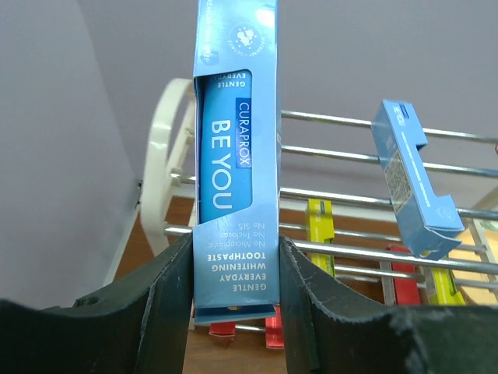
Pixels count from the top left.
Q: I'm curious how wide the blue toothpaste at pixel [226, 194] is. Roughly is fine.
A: 2 centimetres.
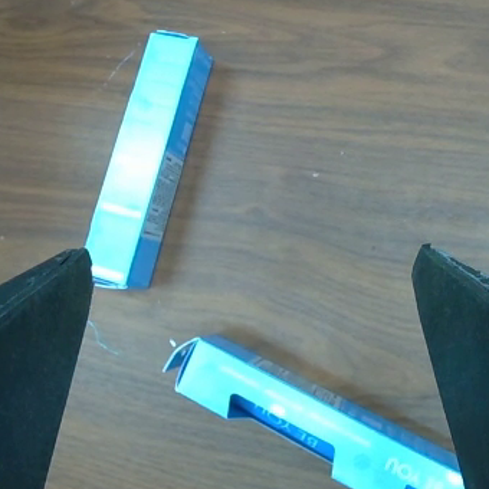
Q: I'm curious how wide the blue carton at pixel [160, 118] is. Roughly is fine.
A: 4 centimetres.
